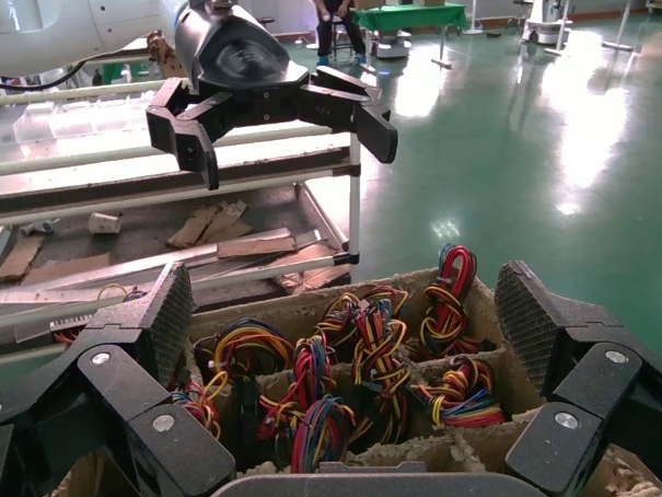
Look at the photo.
What is the true 3D distance from the shelf rack @ <116, 203> to point <434, 62>?
Looks like 433 cm.
Which is closer to the camera if you compare point <611, 174> and the shelf rack @ <116, 203>?
Pretty sure it's the shelf rack @ <116, 203>.
Estimate the true distance between point <69, 117> and point <611, 174>.
I get 272 cm.
